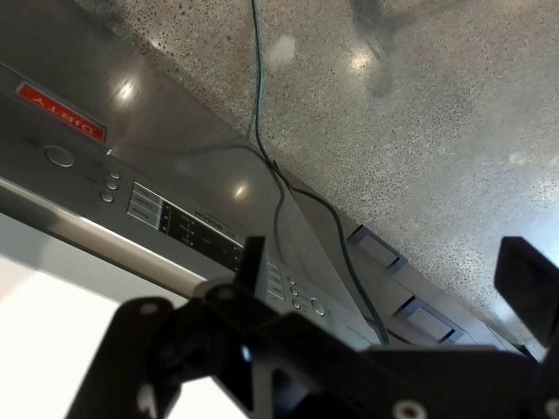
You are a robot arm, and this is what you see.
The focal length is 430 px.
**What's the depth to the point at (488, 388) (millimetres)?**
82 mm

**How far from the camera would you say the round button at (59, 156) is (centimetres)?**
33.2 cm

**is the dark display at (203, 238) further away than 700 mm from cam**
No

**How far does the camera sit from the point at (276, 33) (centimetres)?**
104.7 cm

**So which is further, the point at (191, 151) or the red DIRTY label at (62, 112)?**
The point at (191, 151)

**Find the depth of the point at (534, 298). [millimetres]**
131 mm

